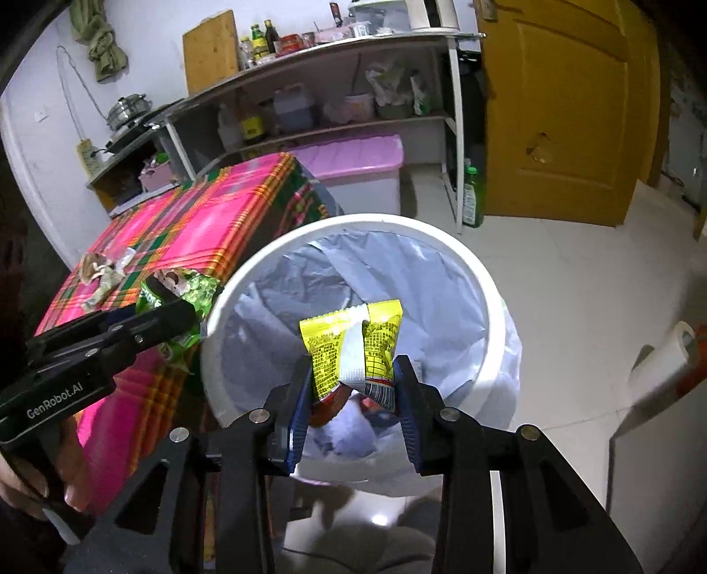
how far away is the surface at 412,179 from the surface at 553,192 0.709 m
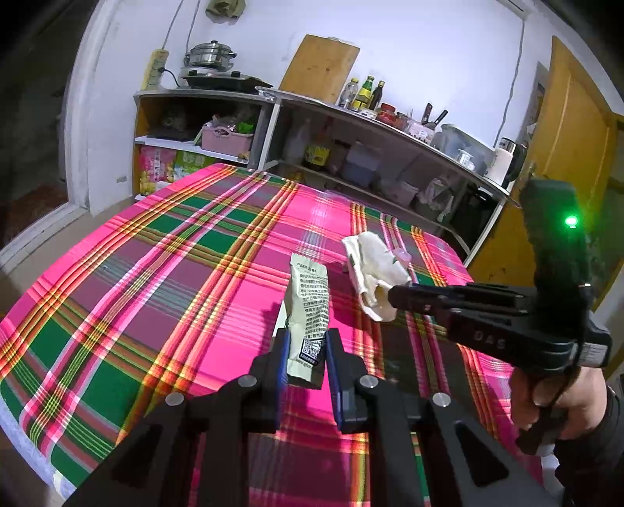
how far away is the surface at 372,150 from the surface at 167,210 1.042 m
